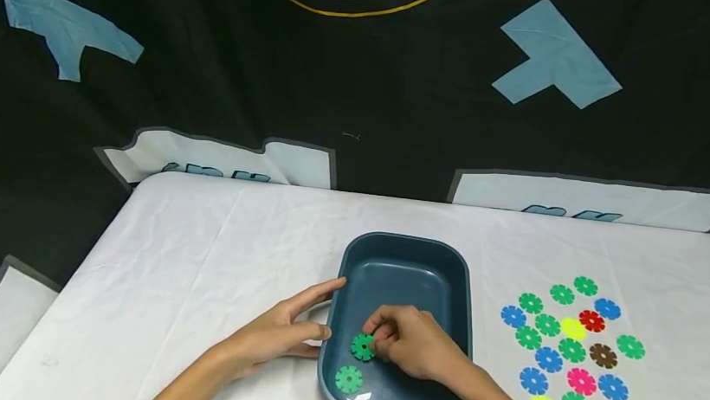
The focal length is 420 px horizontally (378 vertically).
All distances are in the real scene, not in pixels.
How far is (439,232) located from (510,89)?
284 millimetres

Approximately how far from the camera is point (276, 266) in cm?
61.9

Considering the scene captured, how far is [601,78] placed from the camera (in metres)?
0.472

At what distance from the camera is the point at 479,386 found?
1.408 feet

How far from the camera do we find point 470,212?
0.715 metres

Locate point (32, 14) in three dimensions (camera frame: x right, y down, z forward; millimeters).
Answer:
(-337, -216, 418)

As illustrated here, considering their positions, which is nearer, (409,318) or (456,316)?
(409,318)

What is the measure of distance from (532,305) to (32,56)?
2.292 ft

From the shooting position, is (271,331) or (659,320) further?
(659,320)

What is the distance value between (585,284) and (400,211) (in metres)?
0.291

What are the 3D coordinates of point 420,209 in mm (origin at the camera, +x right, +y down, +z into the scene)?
(110, 17, 710)

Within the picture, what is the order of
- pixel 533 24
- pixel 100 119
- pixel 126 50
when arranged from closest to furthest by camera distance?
1. pixel 533 24
2. pixel 126 50
3. pixel 100 119

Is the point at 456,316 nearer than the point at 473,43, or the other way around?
the point at 473,43

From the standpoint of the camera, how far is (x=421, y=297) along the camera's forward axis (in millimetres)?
599

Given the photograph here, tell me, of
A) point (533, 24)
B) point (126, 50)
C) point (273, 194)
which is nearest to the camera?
point (533, 24)

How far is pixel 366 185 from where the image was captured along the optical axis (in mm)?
714

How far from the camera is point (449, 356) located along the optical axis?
0.450 m

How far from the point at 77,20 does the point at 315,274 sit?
46.5 cm

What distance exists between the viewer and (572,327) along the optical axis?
584 mm

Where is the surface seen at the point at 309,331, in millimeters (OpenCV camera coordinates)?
(-48, 153, 466)

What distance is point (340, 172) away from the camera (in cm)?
69.3

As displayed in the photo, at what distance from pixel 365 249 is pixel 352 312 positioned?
0.092 meters

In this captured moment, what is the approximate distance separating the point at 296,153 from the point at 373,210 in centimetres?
16.6
